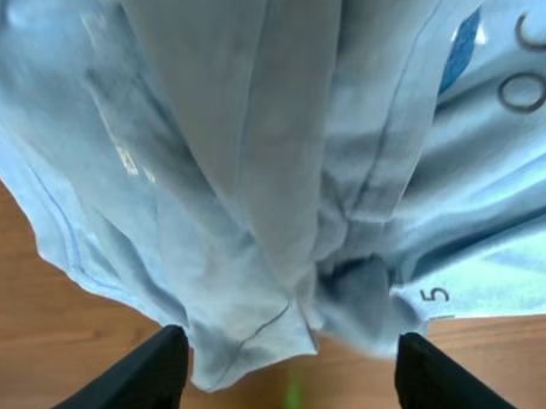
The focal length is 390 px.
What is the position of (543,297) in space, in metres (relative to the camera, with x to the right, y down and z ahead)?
(0.135, 0.046, 0.185)

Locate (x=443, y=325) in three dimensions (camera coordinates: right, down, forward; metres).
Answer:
(0.103, 0.073, 0.227)

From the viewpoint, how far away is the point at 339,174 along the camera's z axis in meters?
0.145

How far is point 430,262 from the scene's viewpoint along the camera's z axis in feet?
0.587

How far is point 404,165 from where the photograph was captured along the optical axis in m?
0.139

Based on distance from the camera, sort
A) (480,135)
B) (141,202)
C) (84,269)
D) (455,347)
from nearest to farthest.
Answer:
(480,135) → (141,202) → (84,269) → (455,347)

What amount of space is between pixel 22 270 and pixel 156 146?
0.588 ft

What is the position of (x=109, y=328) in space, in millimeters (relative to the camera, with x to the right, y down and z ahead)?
(-121, 92, 294)

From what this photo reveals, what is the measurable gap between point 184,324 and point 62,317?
15.0 cm

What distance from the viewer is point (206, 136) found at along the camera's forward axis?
12.6 centimetres

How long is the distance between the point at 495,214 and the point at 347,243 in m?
0.064

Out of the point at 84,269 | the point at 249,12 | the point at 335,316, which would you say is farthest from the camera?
the point at 84,269

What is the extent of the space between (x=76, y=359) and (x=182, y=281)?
0.820 feet

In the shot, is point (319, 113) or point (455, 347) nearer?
point (319, 113)

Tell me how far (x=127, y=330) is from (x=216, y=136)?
0.221 metres

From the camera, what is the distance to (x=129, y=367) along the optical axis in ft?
0.236

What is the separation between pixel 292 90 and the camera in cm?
11.4

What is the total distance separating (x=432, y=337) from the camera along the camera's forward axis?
0.237 m

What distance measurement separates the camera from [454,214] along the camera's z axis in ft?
0.526

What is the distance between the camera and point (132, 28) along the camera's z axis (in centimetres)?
12.1

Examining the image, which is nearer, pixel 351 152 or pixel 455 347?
pixel 351 152

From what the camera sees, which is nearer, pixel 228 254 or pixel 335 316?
pixel 228 254

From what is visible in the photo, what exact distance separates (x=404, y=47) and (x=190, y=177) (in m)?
0.081
